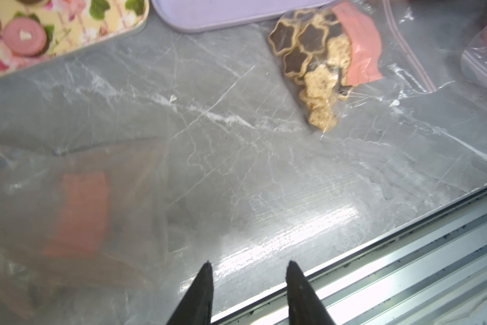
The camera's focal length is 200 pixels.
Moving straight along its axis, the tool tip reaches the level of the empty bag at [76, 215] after 7.6 centimeters.
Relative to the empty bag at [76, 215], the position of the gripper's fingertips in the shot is lower.
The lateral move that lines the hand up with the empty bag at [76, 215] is 15.3 centimeters left.
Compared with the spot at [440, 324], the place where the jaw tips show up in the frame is higher.
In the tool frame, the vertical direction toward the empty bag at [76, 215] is down.
